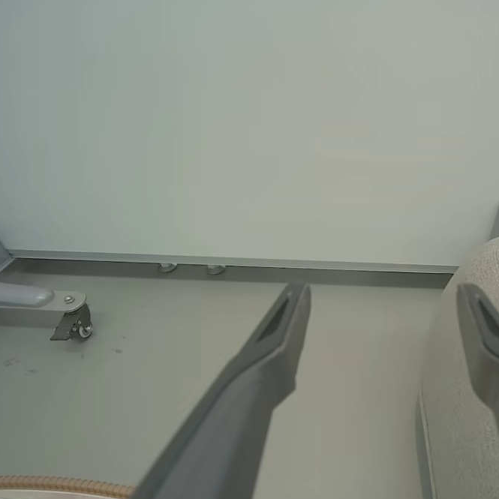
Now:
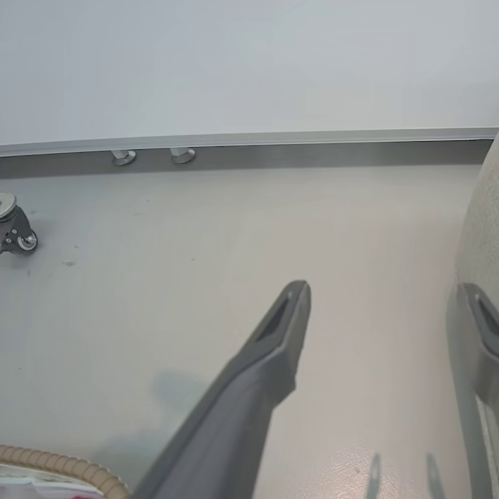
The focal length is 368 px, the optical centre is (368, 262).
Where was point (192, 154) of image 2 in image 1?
[223, 267]
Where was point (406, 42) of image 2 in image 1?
[391, 212]
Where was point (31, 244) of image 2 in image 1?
[88, 332]
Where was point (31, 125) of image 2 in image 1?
[106, 241]
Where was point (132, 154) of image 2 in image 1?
[175, 264]
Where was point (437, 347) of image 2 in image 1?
[405, 436]
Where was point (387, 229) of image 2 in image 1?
[372, 340]
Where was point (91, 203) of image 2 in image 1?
[137, 302]
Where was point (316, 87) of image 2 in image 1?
[326, 234]
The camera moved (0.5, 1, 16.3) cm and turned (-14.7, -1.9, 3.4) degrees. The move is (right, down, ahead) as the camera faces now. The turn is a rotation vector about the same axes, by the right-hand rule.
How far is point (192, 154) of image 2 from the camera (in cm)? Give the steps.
Same point in image 1: (223, 267)
Lens distortion: small
Corrected for the turn = (223, 267) rotated by (14.7, 1.9, -3.4) degrees = (231, 180)
Parallax in x = 231 - 192 = 39 px
Pixels from centre = 231 - 368 = -137 px
Depth = (focal length * move right - pixels from centre * move ahead) / parallax = (368 * 0.5 - (-137) * 16.3) / 39 = (184 - (-2233.1)) / 39 = 2417.1 / 39 = 62.0 cm
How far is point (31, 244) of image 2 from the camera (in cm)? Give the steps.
Same point in image 1: (88, 332)
Lens distortion: too large to triangulate
Depth ~ 49.8 cm
